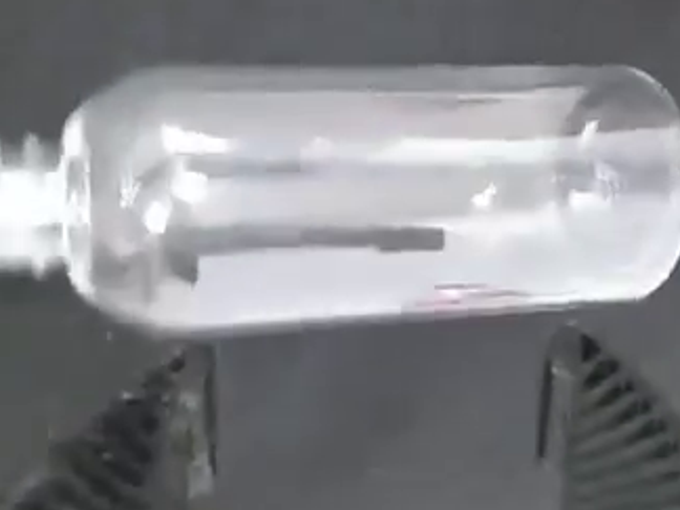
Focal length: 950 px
point (420, 36) depth from viewpoint: 168 mm.
farther target (point (66, 1), point (506, 59)): Point (506, 59).
point (36, 141) depth estimate: 157 mm.
spatial distance point (36, 141) to point (399, 61): 64 mm.
point (343, 332) z-depth: 197 mm.
estimated 3D distance, point (66, 1) to point (506, 59): 79 mm.
distance camera to point (399, 61): 169 mm.
